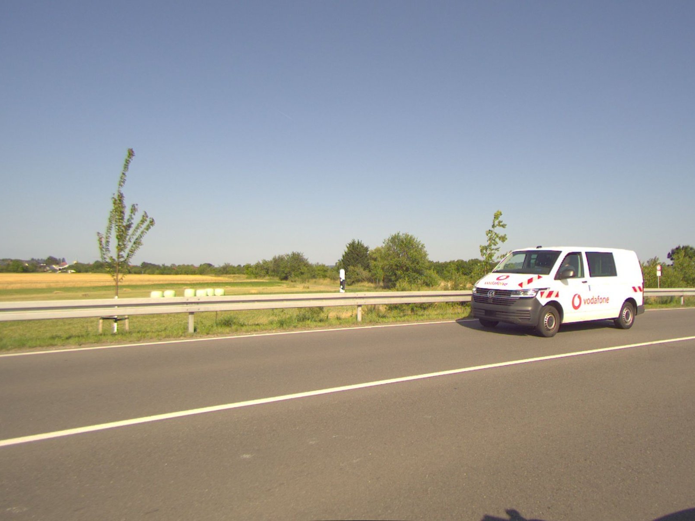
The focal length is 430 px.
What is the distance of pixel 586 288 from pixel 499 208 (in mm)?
11614

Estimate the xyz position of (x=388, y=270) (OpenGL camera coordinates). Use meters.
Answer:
(7.36, -1.68, -76.14)

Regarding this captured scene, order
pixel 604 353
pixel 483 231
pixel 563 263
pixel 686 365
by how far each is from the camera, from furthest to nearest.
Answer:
pixel 483 231 > pixel 563 263 > pixel 604 353 > pixel 686 365

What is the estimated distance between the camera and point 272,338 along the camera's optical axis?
8.05 metres

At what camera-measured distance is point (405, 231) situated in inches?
3011

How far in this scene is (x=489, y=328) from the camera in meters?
9.68

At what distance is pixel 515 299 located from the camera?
9673mm

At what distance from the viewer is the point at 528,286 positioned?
9.60 metres

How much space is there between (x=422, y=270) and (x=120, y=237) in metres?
67.7

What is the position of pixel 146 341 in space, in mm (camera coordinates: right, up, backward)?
(-3539, -1378, -7679)

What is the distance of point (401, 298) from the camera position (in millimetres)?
11358

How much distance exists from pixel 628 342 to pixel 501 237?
11.5 meters

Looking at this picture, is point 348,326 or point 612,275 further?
point 612,275

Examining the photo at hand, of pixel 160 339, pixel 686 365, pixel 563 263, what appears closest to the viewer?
pixel 686 365

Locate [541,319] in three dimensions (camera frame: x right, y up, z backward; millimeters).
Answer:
(5076, -1486, -10949)

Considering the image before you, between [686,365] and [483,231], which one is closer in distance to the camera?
[686,365]

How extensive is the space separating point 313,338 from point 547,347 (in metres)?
4.28

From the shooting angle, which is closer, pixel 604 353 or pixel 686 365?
pixel 686 365

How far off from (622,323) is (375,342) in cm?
727

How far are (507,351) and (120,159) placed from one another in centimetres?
1110

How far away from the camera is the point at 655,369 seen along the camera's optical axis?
237 inches

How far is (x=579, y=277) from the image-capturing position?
31.3ft

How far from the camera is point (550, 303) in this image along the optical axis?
9221 mm
